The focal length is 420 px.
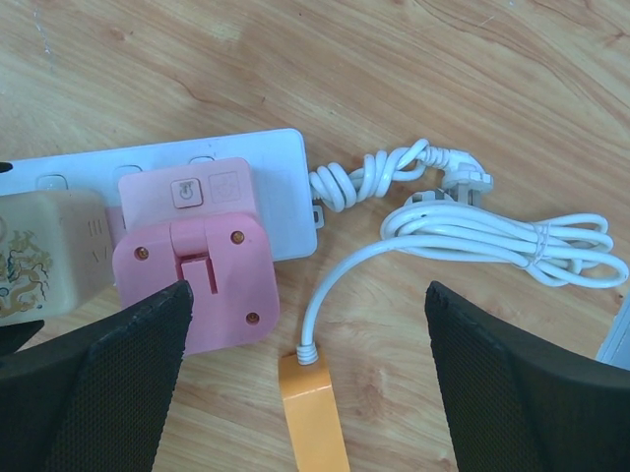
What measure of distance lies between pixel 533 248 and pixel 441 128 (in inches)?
4.00

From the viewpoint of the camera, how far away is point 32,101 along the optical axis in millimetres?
262

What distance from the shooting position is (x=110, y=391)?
9.4cm

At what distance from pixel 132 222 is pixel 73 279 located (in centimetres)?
3.7

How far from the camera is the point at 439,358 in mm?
130

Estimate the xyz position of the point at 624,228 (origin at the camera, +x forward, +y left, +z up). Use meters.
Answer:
(0.316, -0.238, 0.006)

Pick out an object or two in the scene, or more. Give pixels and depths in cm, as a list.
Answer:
- long white power strip [276,172]: 25.0 cm

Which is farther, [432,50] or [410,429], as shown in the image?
[410,429]

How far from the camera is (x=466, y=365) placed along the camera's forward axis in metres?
0.104

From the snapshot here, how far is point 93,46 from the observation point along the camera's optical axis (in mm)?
263

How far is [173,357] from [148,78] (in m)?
0.204

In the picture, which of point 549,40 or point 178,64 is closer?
point 178,64

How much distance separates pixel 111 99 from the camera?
267 mm

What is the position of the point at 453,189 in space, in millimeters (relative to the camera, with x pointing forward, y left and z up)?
(281, -93, 31)

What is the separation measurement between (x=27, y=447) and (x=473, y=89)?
307 mm

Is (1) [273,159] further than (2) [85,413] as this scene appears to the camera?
Yes

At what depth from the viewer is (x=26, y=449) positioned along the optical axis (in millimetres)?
69

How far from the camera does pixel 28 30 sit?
25.8cm
